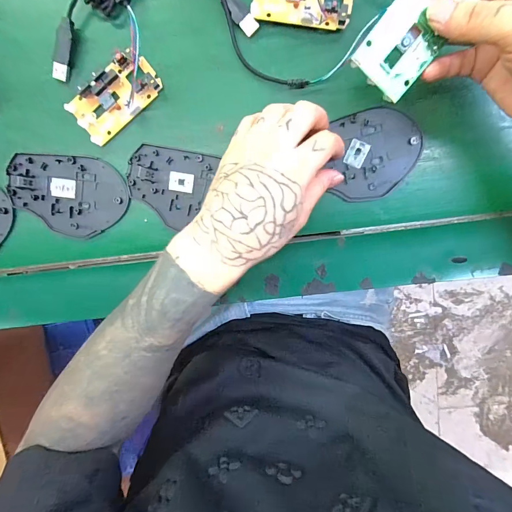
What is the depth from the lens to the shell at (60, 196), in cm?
29.3
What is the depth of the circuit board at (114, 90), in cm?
27.5
